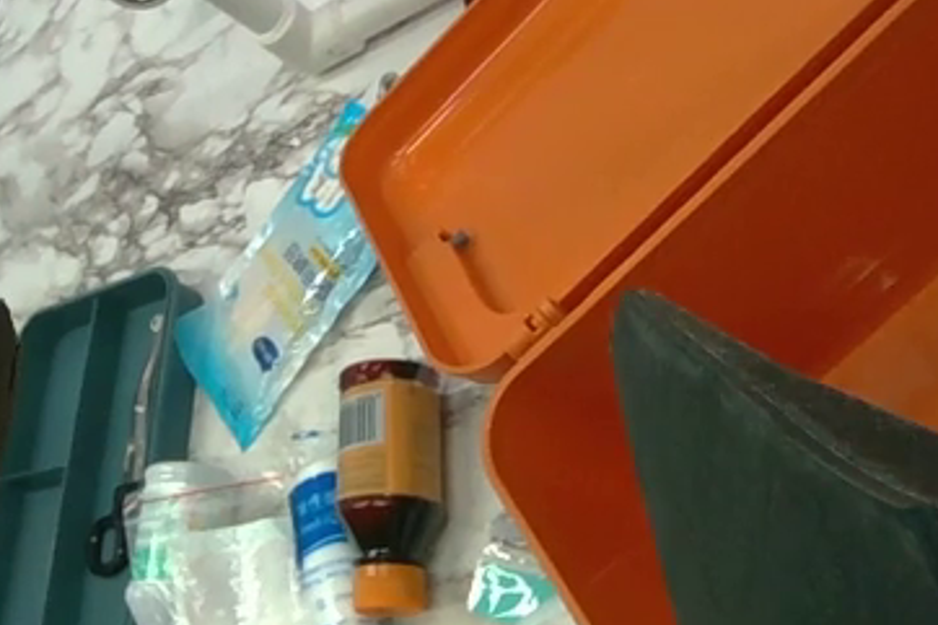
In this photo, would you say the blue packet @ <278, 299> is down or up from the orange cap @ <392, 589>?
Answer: up
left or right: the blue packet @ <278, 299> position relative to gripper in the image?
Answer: left
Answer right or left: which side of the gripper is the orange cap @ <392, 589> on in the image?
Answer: right
